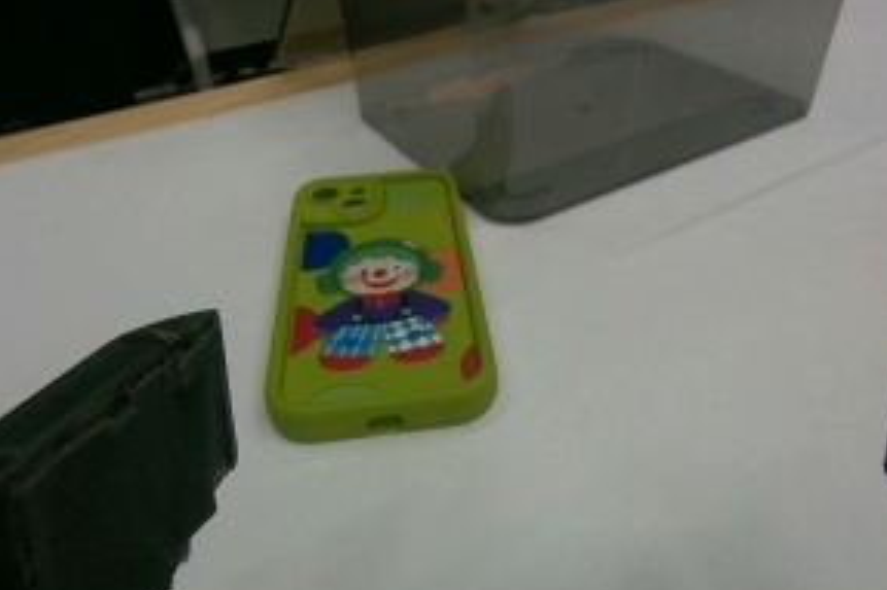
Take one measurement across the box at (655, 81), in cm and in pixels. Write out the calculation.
True size ≈ 25.4 cm
Edge pixels: (356, 81), (817, 81)
Size in the image = 817 - 356 = 461 px
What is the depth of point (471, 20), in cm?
25.6
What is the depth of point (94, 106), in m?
1.52
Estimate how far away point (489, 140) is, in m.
0.28
